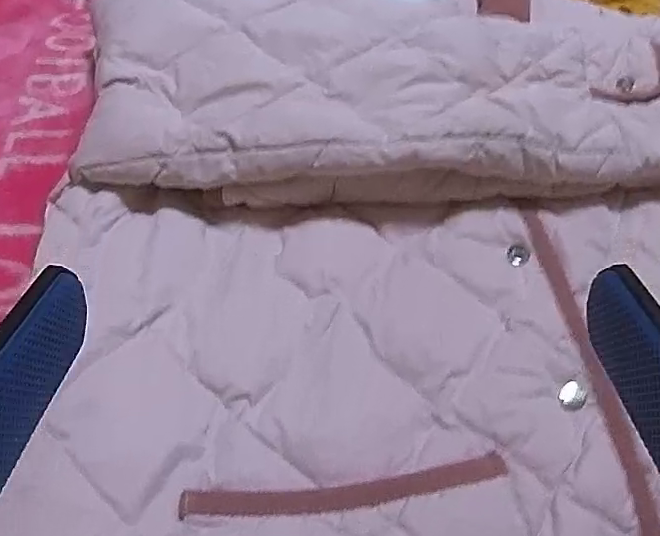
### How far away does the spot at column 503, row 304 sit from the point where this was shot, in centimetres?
The camera is 33.5cm from the spot at column 503, row 304.

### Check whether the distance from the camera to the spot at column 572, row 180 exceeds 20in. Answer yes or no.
no

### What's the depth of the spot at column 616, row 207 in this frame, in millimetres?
About 389mm.

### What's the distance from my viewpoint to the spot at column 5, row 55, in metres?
It's roughly 0.455m from the lens.

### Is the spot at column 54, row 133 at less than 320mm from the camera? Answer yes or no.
no

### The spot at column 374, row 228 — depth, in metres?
Approximately 0.361m.

